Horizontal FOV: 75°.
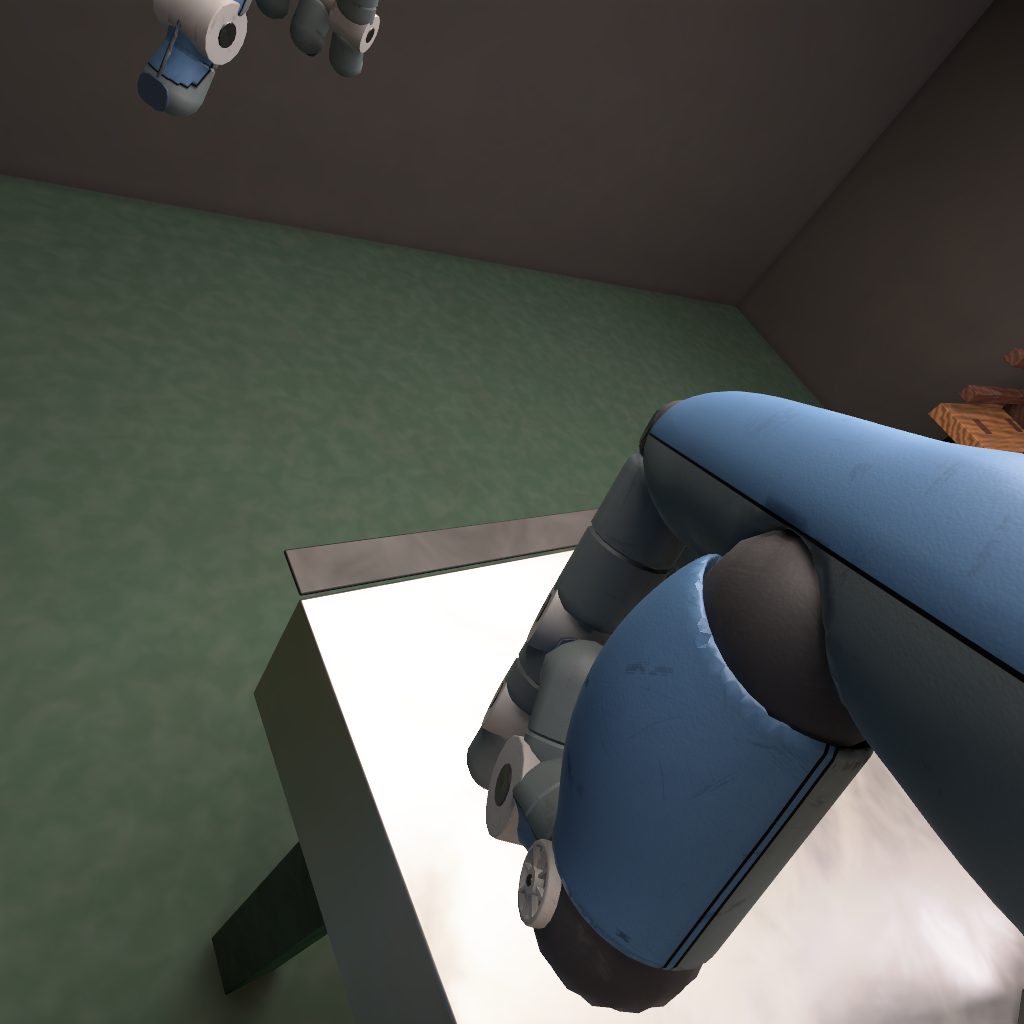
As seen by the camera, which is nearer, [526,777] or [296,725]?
[526,777]

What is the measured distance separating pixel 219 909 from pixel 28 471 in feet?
2.599

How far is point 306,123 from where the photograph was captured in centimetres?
179.0

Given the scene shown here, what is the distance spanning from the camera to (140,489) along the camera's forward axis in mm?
1239

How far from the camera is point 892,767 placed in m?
0.090

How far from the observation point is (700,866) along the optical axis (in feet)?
0.380

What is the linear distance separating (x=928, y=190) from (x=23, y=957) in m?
3.592

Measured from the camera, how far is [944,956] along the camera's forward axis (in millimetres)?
423

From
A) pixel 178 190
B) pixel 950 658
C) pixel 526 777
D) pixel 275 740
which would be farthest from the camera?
pixel 178 190

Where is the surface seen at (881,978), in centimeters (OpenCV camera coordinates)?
(21.5, 27.2, 39.1)

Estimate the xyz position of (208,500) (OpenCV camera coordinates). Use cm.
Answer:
(-58.6, -2.2, 129.3)

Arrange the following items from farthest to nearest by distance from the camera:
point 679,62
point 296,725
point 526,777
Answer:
point 679,62 → point 296,725 → point 526,777

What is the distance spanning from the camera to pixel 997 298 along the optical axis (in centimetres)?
265.4

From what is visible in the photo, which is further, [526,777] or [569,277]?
[569,277]

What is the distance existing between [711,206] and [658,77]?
735 mm

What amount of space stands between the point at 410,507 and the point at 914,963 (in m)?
1.255

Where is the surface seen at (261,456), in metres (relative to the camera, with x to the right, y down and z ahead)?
(-0.531, -0.118, 1.420)

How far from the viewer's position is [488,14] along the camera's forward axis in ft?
5.824

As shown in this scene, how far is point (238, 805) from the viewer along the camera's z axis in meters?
0.996

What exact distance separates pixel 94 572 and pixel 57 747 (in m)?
0.291

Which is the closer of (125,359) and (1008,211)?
(125,359)

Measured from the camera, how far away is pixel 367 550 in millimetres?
401

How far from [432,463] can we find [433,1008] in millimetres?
1420
